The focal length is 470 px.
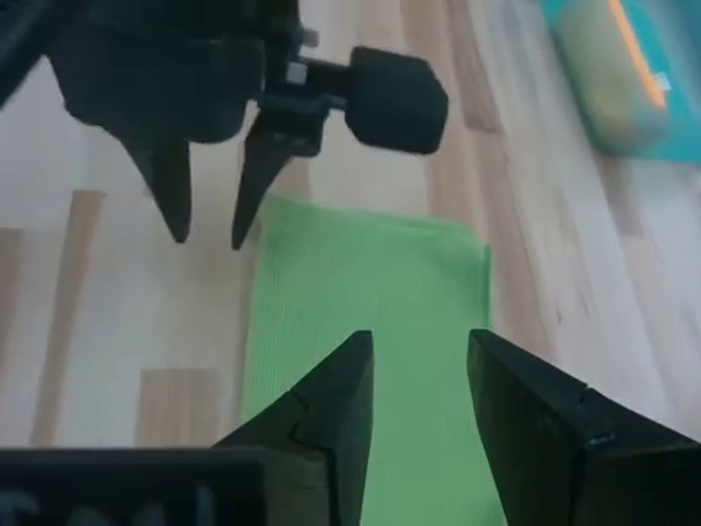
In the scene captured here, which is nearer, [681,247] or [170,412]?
[170,412]

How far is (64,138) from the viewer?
11.02 inches

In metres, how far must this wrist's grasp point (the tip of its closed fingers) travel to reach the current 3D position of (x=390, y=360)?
0.177

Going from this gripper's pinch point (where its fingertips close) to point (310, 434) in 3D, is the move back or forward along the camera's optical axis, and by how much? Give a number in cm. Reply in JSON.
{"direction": "back", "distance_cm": 4.8}

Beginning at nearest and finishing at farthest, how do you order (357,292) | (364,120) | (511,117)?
(364,120) < (357,292) < (511,117)

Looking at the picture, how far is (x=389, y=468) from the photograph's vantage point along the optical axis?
25.5cm

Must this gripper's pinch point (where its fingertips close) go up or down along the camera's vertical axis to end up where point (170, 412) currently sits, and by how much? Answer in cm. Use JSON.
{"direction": "down", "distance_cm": 5.5}

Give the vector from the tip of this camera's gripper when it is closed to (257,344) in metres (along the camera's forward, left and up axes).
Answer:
(0.155, 0.068, -0.026)

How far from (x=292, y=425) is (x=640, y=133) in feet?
1.488

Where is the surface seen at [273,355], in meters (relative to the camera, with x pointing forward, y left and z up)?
(0.263, 0.042, -0.051)

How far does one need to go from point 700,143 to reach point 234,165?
17.07 inches

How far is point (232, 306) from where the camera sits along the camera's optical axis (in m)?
0.268

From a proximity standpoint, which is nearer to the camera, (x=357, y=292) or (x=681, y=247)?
(x=357, y=292)

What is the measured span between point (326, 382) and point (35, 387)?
0.692 ft

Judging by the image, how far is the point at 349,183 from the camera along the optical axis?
326 mm

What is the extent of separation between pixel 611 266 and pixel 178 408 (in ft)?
1.092

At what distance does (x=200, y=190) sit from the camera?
0.955ft

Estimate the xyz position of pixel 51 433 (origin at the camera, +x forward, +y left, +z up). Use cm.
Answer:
(22.1, 13.6, -7.8)

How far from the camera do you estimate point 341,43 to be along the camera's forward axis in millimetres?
379

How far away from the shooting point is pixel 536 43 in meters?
0.464

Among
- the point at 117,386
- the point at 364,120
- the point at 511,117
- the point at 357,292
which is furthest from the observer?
the point at 511,117

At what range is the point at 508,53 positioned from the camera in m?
0.443

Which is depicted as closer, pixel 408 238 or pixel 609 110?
pixel 408 238

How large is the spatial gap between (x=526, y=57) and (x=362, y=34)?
0.562ft

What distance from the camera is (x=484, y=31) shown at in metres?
0.444

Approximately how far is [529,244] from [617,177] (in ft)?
0.466

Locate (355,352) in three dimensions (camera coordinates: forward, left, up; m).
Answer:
(0.089, -0.001, -0.017)
